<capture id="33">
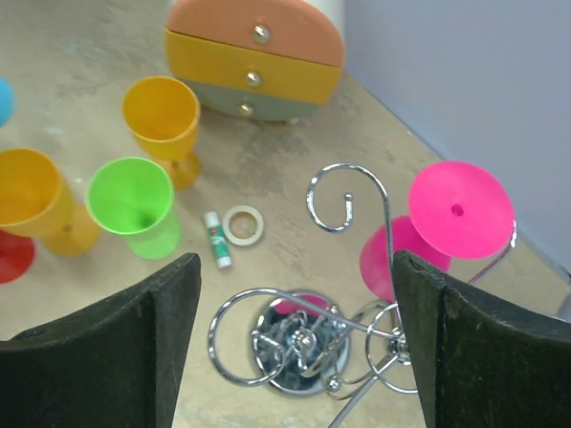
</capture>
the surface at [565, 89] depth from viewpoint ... 479 mm
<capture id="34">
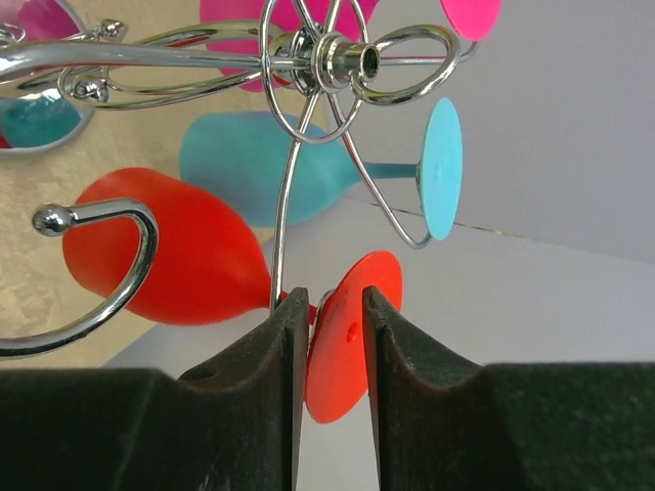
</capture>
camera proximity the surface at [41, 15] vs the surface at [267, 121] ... the surface at [267, 121]
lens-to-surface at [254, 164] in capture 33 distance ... 607 mm
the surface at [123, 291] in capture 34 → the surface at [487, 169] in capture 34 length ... 581 mm
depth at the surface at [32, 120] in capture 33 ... 560 mm
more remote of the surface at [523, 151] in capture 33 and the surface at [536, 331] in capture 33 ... the surface at [523, 151] in capture 33
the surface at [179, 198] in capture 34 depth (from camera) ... 203 mm
